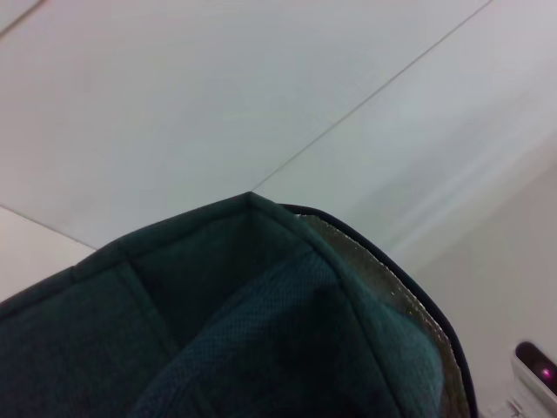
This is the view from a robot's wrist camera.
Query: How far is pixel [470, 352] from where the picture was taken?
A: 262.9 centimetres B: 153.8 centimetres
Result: B
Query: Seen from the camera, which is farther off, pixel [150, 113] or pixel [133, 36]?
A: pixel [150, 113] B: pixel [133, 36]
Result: A
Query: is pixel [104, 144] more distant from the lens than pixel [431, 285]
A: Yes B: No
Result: B
